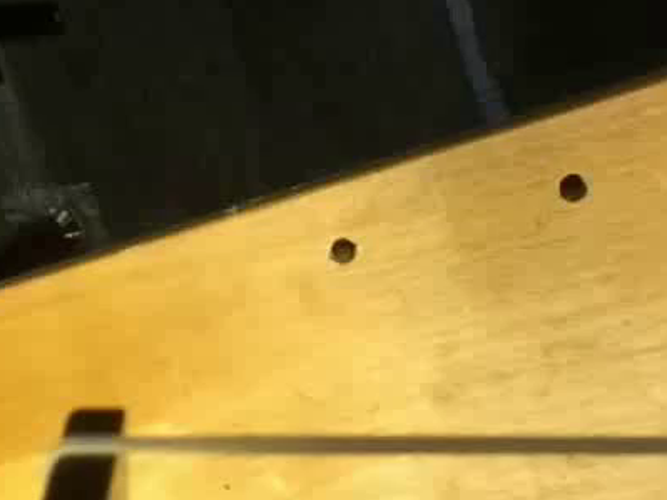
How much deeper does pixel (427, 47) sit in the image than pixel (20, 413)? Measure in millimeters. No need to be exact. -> 711 millimeters
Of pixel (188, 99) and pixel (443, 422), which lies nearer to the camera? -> pixel (443, 422)
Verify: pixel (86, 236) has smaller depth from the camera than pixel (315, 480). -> no
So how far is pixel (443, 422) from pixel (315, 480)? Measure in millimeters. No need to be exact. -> 52 millimeters
